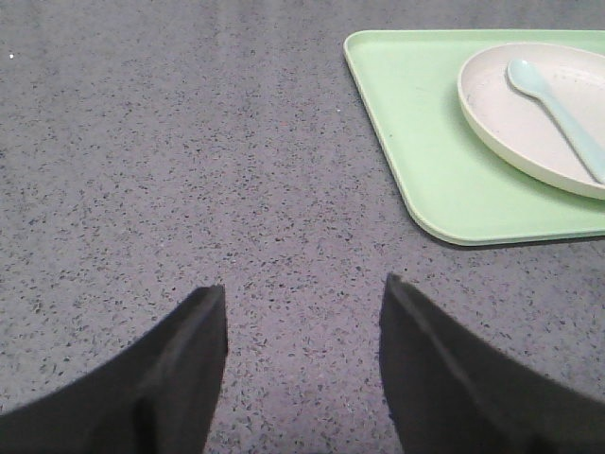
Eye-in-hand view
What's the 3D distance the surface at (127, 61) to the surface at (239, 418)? about 32.7 cm
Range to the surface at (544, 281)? about 28.6 cm
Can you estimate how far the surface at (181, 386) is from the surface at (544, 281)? about 26.5 cm
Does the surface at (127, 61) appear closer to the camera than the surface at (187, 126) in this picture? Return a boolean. false
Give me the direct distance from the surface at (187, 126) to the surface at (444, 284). about 22.1 cm
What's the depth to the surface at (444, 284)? about 27.9 cm
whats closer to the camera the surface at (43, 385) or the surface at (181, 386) the surface at (181, 386)
